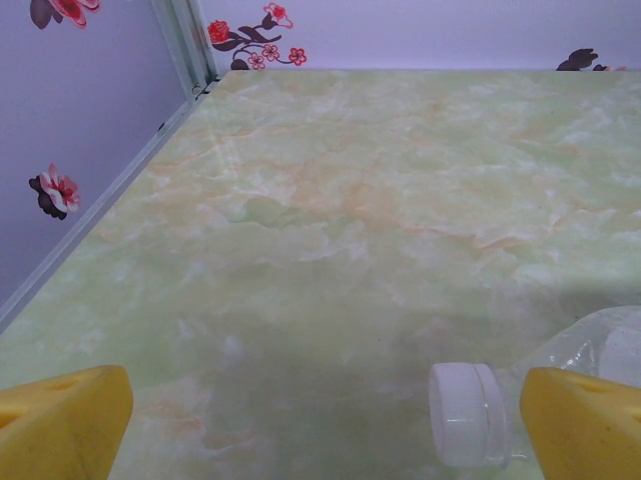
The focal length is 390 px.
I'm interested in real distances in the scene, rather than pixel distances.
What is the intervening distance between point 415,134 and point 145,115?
0.277 metres

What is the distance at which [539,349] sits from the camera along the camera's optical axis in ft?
0.566

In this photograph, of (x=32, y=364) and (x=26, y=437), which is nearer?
(x=26, y=437)

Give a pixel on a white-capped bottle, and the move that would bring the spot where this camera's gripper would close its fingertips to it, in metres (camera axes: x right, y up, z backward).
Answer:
(465,412), offset (0.043, -0.023, -0.023)

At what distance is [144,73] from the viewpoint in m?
0.397

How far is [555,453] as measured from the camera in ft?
0.273

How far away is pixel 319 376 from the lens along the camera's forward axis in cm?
17.8

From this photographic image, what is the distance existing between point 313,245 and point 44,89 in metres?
0.249

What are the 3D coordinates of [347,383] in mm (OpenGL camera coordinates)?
(12, -64, -174)

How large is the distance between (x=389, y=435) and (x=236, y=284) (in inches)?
4.35

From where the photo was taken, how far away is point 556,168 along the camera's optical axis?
26.0 centimetres

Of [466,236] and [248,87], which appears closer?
[466,236]

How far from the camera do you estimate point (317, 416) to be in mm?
166

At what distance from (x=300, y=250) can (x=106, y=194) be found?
0.758 feet

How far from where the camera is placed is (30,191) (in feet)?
0.977

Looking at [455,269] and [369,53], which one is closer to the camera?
[455,269]

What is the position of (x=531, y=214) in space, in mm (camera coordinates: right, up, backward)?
(125, 15, -233)

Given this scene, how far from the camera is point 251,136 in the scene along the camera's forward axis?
0.325m
